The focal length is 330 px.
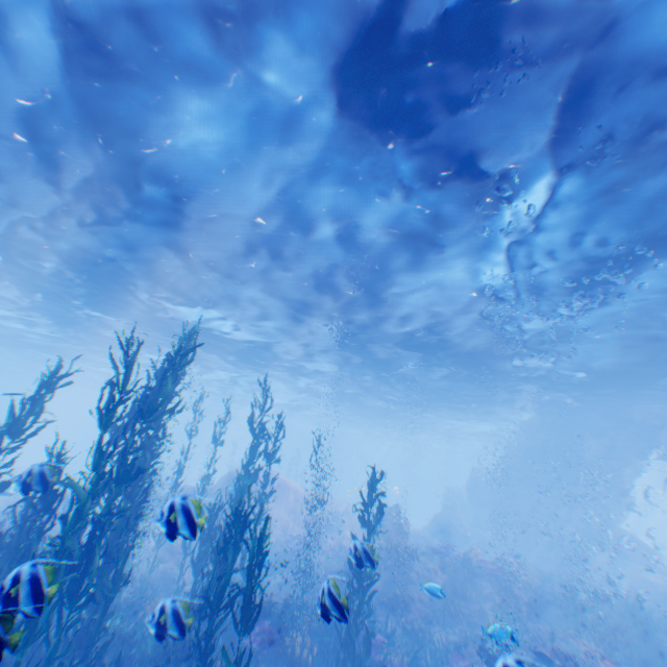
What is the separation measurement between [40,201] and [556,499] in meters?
36.0

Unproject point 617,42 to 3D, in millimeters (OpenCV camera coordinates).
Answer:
(4604, -4722, 5406)

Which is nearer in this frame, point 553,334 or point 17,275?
point 553,334

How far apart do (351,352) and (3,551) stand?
16.0 metres

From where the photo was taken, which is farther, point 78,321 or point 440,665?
point 78,321

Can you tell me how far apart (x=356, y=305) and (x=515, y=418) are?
23.8 metres

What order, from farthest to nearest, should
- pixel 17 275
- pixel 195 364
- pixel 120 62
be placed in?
1. pixel 195 364
2. pixel 17 275
3. pixel 120 62

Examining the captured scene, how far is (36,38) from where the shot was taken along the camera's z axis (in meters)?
6.57

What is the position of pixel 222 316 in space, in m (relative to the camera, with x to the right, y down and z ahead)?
(-6.03, -0.93, 18.12)

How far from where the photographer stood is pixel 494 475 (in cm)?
3186

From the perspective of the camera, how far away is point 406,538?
57.5ft

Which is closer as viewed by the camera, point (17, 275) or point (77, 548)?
point (77, 548)

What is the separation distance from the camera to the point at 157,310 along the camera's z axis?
18594mm

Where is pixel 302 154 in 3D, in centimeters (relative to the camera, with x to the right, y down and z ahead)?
(-75, -437, 815)

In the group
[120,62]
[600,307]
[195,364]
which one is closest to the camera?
[120,62]

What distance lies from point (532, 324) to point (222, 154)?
13352 mm

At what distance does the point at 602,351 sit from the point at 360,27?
1688 centimetres

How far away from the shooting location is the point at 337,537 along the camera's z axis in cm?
2130

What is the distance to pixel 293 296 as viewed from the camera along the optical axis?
48.9 feet

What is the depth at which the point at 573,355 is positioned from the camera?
1652 centimetres

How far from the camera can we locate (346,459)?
2402 inches

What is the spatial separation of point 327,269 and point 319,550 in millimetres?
17507

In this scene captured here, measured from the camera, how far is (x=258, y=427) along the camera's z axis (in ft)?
40.0
